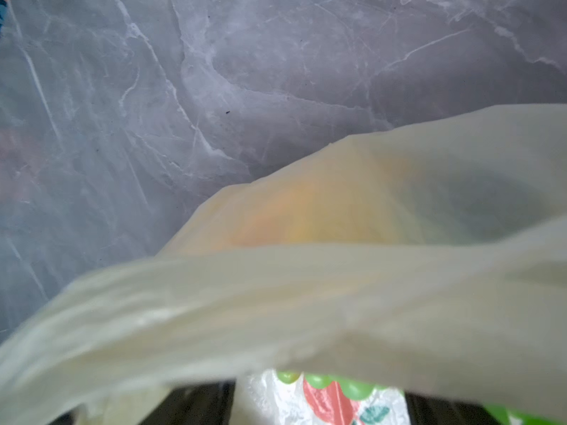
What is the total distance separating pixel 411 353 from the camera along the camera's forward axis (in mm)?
102

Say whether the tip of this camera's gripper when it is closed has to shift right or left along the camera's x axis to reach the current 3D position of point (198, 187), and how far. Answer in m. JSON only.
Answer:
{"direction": "left", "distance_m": 0.082}

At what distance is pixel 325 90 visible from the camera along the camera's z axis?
17.3 cm

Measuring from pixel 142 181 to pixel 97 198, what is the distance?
0.06 metres

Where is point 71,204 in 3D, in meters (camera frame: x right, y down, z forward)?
(-0.207, -0.008, 0.262)

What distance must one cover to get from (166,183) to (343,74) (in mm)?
170

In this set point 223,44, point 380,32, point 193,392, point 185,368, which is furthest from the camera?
point 223,44

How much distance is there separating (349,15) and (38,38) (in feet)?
1.11

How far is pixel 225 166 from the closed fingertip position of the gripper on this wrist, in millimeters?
147

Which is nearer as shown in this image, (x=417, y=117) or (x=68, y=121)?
(x=417, y=117)

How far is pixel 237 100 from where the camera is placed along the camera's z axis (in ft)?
0.65

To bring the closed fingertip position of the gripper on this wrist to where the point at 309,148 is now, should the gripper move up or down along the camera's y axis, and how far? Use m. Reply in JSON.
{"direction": "up", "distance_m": 0.094}

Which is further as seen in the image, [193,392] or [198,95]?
[198,95]

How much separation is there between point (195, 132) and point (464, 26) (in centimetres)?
21.2

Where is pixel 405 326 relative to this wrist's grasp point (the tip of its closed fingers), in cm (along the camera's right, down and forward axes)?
(4.6, 0.2, 1.3)

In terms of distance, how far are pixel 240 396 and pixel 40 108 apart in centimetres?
33.9

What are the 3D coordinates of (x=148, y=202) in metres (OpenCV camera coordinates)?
(-0.119, -0.009, 0.228)

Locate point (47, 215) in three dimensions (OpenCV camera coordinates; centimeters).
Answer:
(-23.7, 0.3, 27.3)

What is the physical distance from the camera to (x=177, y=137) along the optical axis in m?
0.22

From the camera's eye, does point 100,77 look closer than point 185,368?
No

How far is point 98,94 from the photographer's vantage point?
25.6 centimetres

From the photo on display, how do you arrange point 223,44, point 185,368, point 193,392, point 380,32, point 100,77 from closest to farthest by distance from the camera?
point 193,392, point 185,368, point 380,32, point 223,44, point 100,77

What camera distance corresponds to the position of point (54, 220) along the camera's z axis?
0.883ft

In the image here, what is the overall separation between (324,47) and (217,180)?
0.13m

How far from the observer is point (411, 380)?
2.59 inches

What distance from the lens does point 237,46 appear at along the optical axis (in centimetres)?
20.1

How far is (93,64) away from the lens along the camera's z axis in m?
0.26
